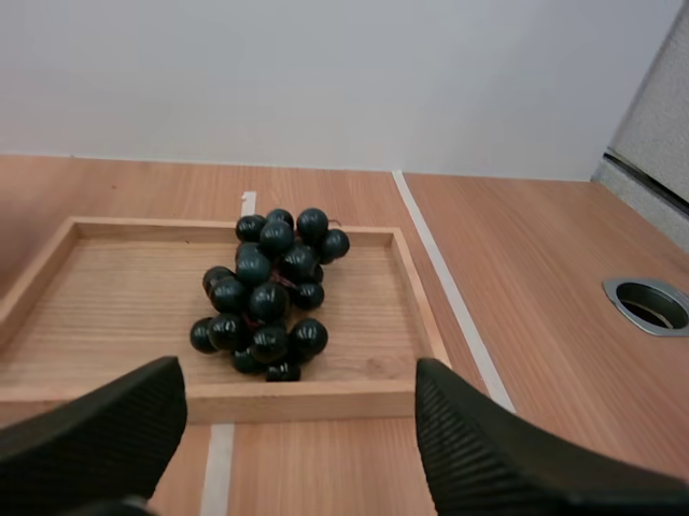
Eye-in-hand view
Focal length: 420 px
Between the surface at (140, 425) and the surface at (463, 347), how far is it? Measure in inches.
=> Looks like 9.2 inches.
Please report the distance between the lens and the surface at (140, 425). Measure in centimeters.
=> It's about 9.3 centimeters away.
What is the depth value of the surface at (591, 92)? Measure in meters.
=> 0.457 meters or so.
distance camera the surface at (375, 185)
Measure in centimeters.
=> It's 46.1 centimeters away.
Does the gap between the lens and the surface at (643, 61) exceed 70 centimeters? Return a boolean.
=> False
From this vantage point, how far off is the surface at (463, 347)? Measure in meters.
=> I'd estimate 0.287 meters.
